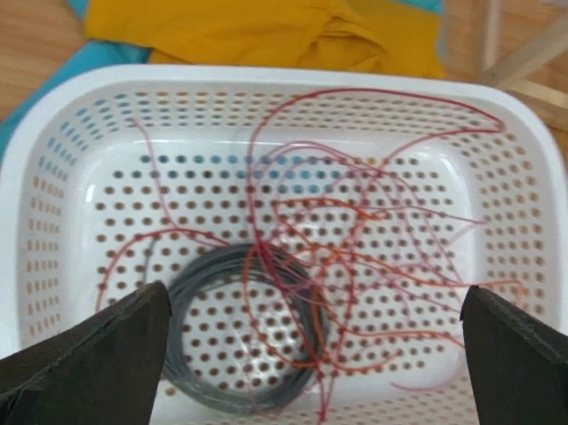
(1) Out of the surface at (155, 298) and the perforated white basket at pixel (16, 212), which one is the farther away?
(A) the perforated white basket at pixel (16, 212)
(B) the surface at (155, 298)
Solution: A
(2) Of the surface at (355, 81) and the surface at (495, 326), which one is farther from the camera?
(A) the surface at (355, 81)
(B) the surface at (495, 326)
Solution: A
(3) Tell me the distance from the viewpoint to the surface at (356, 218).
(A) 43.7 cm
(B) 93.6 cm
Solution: A
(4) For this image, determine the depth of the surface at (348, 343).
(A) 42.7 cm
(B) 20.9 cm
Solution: A
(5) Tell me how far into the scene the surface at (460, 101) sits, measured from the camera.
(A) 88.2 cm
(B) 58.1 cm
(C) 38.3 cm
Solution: C
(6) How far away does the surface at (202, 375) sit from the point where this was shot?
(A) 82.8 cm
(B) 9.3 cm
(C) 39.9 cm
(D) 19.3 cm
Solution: C
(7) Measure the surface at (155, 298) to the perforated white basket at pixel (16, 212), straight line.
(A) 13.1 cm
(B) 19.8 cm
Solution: B
